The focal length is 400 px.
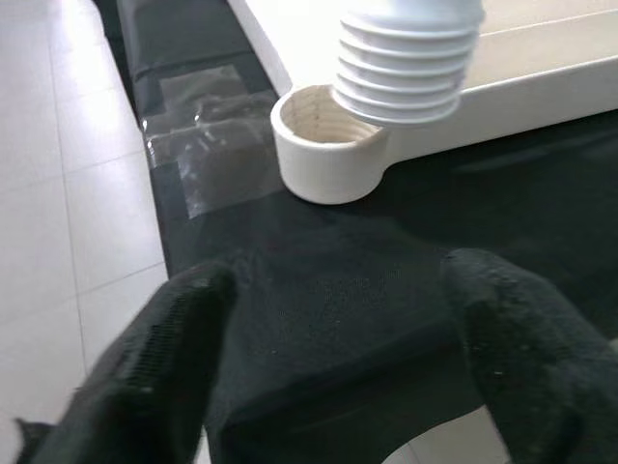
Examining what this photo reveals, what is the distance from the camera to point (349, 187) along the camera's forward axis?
25.4 centimetres

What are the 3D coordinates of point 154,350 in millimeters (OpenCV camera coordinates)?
(-26, 20, 64)

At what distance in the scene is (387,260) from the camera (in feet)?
0.81

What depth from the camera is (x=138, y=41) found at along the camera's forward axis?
1.328 ft

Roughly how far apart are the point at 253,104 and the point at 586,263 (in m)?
0.28

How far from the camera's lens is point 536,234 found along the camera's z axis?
25.8 centimetres

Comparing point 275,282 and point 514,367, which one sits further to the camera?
point 275,282

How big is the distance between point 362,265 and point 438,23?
0.467 feet

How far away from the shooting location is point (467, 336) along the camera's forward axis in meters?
0.09

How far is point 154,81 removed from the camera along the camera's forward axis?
1.232 feet

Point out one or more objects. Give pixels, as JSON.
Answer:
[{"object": "round socket", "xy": [324, 145]}]

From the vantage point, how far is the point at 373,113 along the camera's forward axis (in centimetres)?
17.1

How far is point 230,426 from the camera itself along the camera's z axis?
201mm

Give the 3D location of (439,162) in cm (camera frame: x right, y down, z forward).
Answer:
(9.3, -5.0, 29.0)

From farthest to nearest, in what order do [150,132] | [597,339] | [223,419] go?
[150,132], [223,419], [597,339]

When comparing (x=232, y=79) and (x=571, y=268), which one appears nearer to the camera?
(x=571, y=268)

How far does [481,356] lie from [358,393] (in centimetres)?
15.3

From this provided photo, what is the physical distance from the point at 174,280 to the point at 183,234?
0.19 metres
